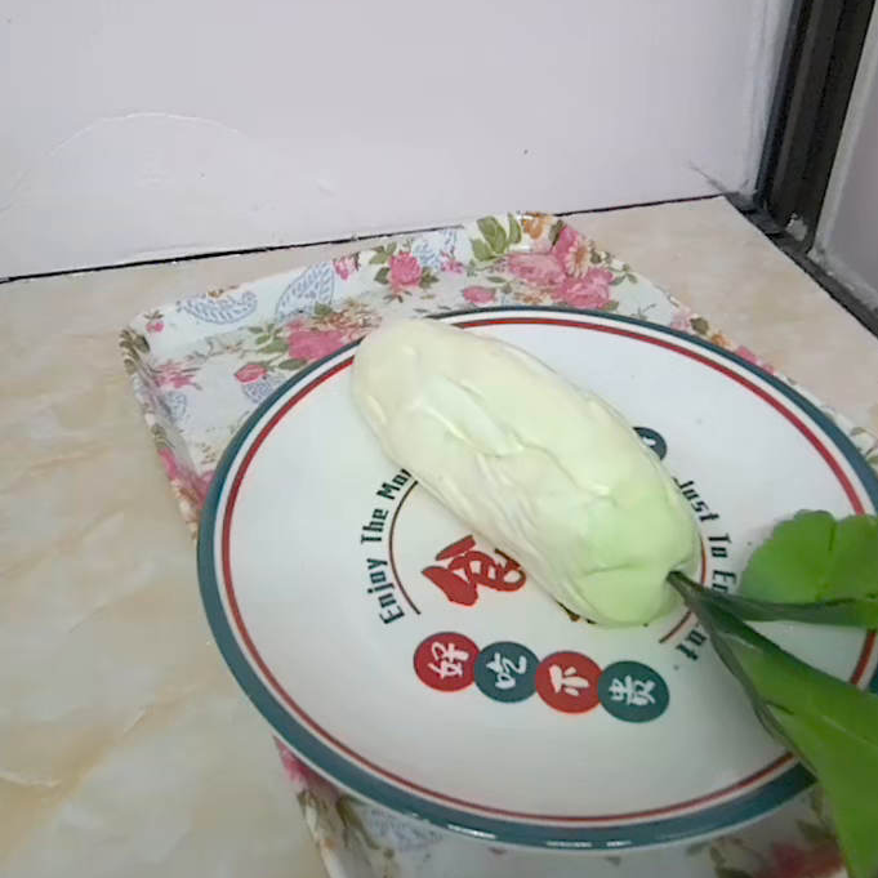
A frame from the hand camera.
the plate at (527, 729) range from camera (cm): 22.7
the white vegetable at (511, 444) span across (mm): 50
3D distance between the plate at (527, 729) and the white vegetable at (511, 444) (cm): 7.4
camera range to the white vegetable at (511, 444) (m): 0.252
